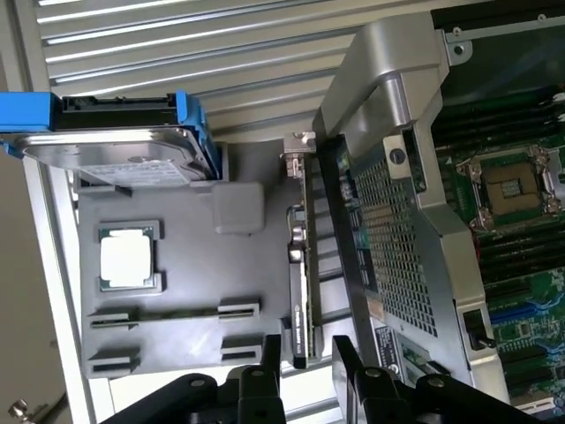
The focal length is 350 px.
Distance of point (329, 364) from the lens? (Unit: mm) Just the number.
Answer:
328
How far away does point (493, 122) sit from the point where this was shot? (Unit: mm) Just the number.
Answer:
340
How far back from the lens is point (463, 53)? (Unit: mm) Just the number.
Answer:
185
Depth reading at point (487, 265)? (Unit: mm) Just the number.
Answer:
329
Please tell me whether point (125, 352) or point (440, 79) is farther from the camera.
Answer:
point (125, 352)
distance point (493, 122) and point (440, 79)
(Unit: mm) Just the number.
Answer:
202
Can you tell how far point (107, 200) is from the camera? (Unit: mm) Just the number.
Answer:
318
